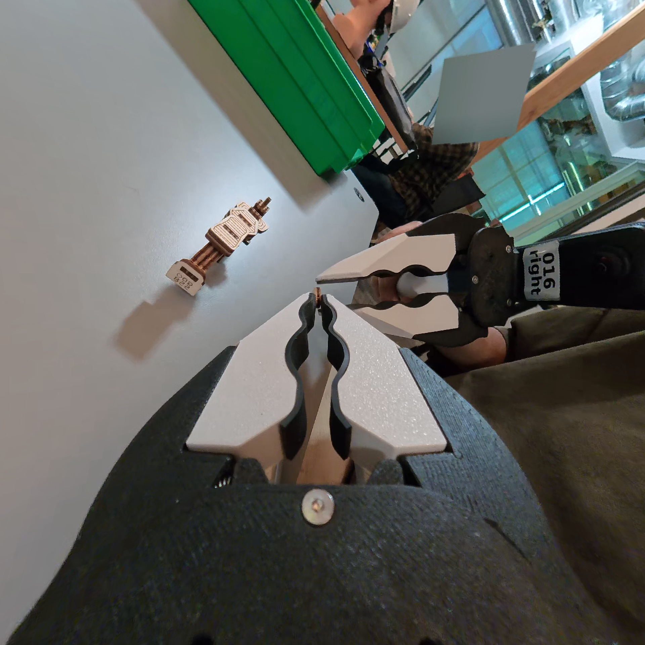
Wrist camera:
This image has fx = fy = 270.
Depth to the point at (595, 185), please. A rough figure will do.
2.98 metres, roughly.
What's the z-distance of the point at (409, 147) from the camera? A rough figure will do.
Its depth is about 1.47 metres.
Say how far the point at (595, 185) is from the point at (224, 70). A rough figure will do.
Close to 4.26 metres.
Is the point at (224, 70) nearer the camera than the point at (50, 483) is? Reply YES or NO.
NO
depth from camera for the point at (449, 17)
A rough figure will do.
Somewhere near 4.51 metres.
